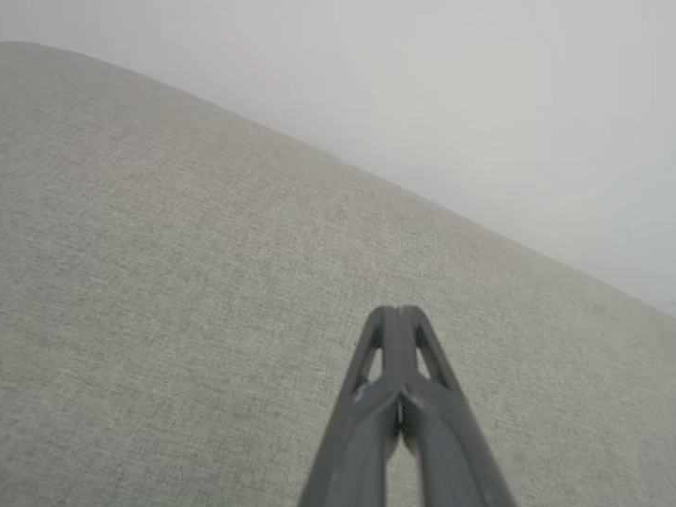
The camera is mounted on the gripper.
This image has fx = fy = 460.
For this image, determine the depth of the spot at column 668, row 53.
Roughly 51.0 cm from the viewpoint.
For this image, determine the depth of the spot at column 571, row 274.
Roughly 44.2 cm from the viewpoint.
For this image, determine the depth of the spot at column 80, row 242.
Roughly 25.1 cm from the viewpoint.
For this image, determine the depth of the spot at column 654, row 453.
Roughly 26.9 cm from the viewpoint.
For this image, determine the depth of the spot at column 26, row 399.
Roughly 18.6 cm from the viewpoint.
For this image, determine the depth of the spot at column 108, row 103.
Roughly 38.2 cm from the viewpoint.
